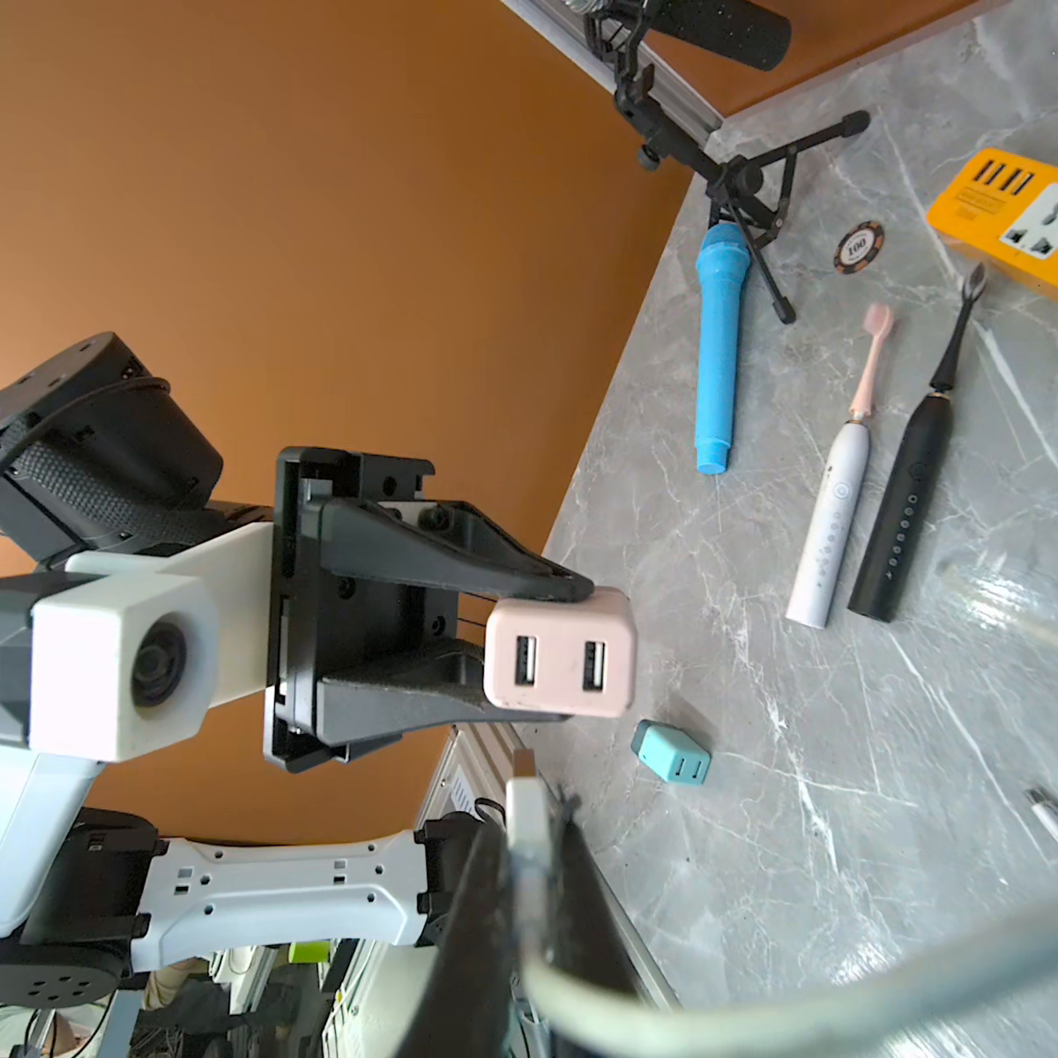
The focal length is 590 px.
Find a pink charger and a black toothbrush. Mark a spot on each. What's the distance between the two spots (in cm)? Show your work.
Pink charger: at (557, 648), depth ≈ 15.4 cm
Black toothbrush: at (921, 453), depth ≈ 36.6 cm
Offset in the image plane ≈ 24.5 cm
Depth offset = 36.6 − 15.4 = 21.2 cm
Total distance = √(offset in the image plane² + depth offset²) = √(24.5² + 21.2²) = 32.4 cm
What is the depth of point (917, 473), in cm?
36.4
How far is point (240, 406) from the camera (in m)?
0.635
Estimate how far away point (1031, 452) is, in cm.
33.2
